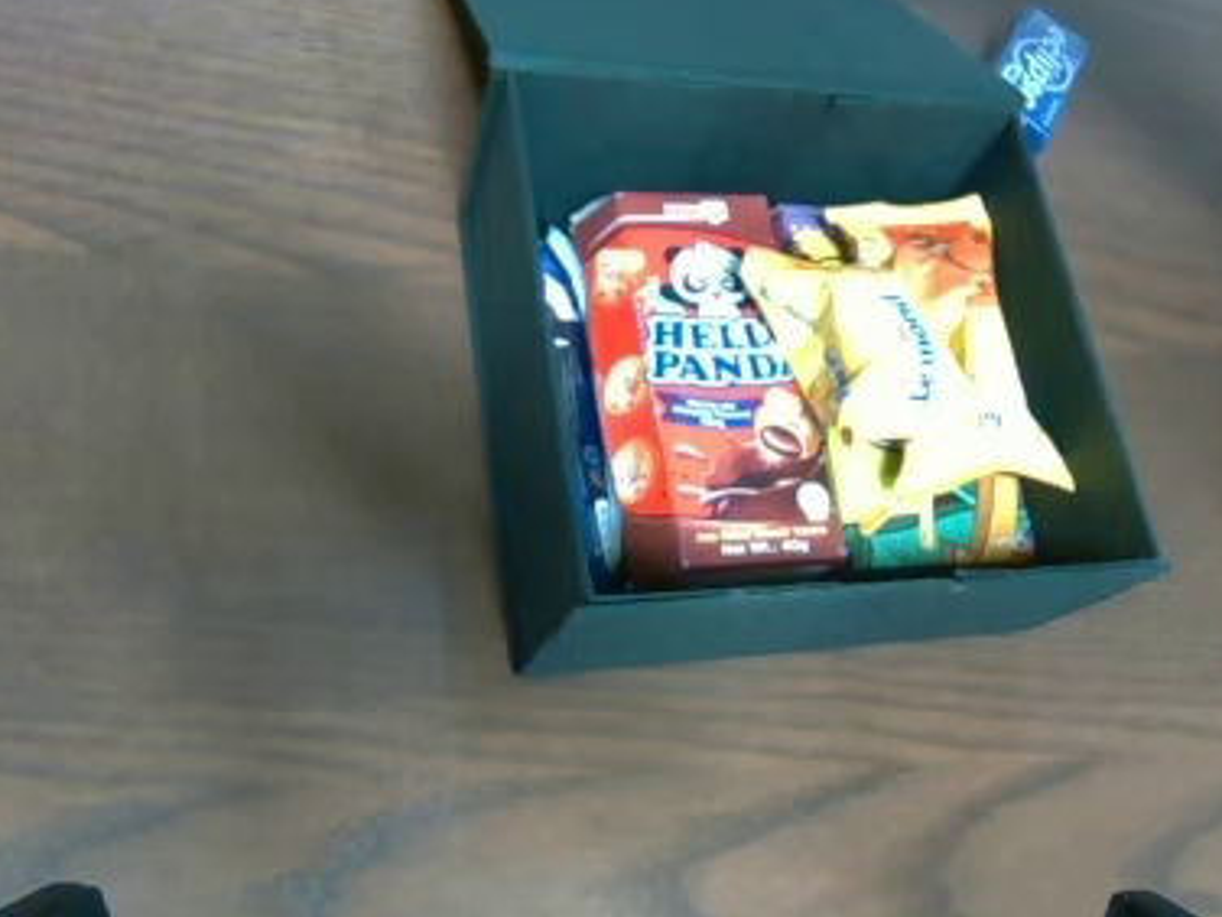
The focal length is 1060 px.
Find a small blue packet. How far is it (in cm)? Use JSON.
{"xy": [1044, 53], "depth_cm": 49.0}
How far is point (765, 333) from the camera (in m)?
0.363
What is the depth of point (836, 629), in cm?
35.2
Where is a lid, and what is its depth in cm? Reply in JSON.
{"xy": [827, 37], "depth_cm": 39.8}
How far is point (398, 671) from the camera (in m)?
0.342
